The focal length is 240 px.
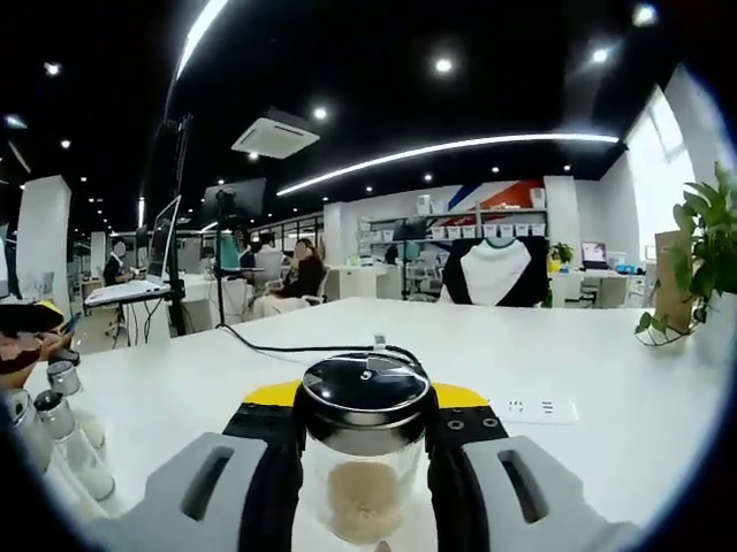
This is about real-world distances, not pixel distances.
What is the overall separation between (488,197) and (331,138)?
11.095ft

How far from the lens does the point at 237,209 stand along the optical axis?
1679 millimetres

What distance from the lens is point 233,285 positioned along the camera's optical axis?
6.082 feet

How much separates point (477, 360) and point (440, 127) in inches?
149.83

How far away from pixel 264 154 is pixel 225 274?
7.633ft

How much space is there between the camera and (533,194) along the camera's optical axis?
143.70 inches

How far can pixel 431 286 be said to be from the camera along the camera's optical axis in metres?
4.586

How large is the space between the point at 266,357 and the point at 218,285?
4.943 feet

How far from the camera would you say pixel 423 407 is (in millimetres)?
88

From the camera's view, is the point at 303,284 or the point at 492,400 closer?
the point at 492,400

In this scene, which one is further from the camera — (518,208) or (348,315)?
(518,208)

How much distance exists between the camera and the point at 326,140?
11.519ft

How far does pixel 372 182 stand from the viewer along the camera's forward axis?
5.626 meters

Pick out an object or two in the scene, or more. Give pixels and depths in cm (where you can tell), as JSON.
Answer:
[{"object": "seasoning bottle", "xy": [364, 497]}, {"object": "black cable", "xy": [311, 349]}, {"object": "power strip", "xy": [518, 405], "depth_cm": 21.7}]

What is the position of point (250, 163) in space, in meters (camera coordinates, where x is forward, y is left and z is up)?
(3.782, 2.131, 2.069)

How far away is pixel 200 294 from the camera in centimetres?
161.7

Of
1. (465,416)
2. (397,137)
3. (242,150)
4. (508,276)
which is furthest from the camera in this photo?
(397,137)

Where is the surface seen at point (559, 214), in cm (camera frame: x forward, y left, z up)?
(338.5, -360.4, 115.1)
